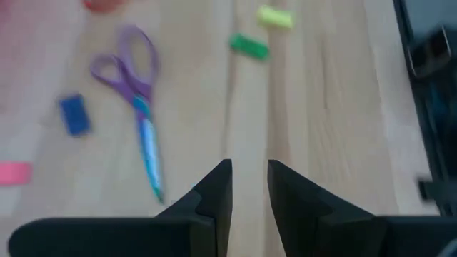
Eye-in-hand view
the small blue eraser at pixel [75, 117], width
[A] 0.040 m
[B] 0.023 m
B
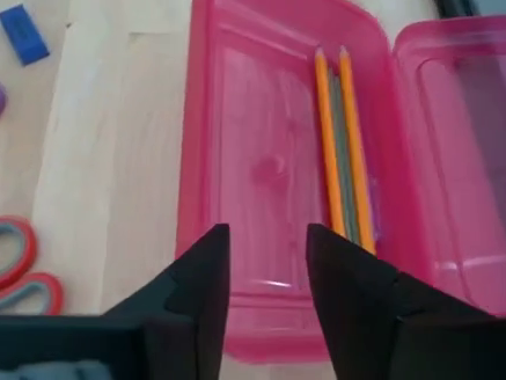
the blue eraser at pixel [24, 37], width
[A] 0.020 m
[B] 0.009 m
A
